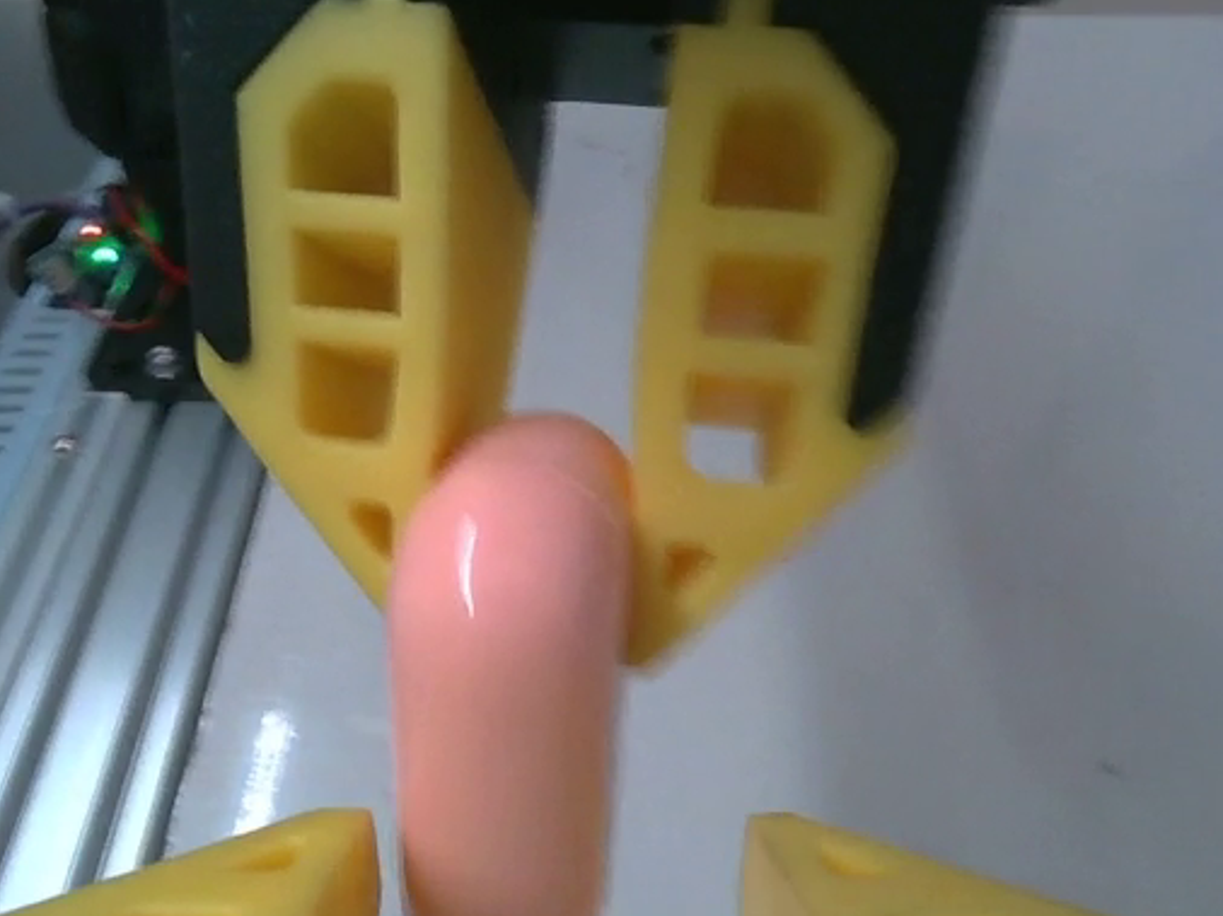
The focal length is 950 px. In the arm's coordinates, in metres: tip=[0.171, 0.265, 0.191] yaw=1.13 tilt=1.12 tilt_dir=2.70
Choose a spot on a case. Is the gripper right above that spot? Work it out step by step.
Case: at (501, 711)
Going straight down, the gripper lands at: (559, 857)
Error right in the picture ≈ -0.005 m
Error up in the picture ≈ 0.006 m
Picture right, in the arm's axes = (cos(yaw), sin(yaw)) = (cos(1.13), sin(1.13)) = (0.427, 0.904)
Picture up, in the arm's axes = (-sin(yaw), cos(yaw)) = (-0.904, 0.427)
Move = error right × picture right + error up × picture up = -0.005 × (0.427, 0.904) + 0.006 × (-0.904, 0.427) = (-0.008, -0.002) m
New position = tip + move = (0.171, 0.265) + (-0.008, -0.002) = (0.163, 0.263) m
Distance to move = √((-0.008)² + (-0.002)²) = 0.008 m
Lined up (within 0.02 m)? 0.008 < 0.02, so yes
